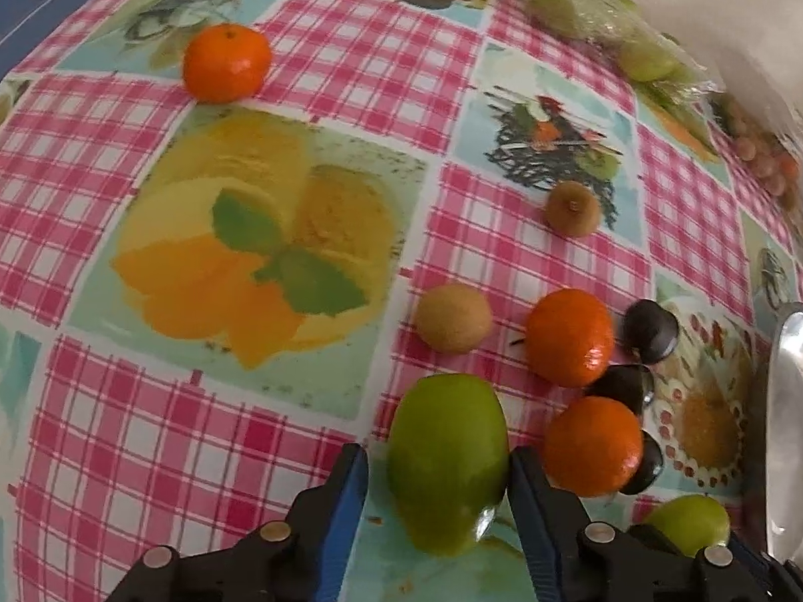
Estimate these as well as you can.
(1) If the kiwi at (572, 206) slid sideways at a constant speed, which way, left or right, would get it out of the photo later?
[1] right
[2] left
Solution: 2
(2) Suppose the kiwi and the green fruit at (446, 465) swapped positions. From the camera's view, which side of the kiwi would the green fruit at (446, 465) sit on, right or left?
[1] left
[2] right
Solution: 2
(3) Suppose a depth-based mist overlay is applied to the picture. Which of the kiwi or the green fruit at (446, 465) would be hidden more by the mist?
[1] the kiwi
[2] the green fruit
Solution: 1
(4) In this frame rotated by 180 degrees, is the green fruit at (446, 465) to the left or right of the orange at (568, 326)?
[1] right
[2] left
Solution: 1
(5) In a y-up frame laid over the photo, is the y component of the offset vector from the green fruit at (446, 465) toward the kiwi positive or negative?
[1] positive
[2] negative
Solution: 1
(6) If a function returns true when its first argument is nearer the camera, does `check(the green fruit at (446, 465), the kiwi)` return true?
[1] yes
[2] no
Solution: 1
